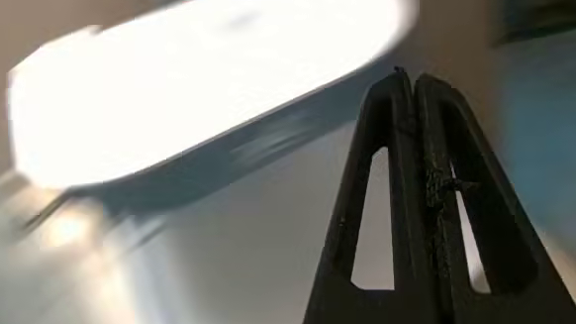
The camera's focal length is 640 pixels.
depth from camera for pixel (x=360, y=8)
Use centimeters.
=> 62.3
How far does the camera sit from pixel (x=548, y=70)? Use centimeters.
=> 227.7
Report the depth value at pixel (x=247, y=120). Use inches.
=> 20.2
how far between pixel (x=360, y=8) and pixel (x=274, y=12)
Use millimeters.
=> 95
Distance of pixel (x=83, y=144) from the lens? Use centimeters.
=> 52.8
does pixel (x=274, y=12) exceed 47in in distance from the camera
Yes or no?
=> no
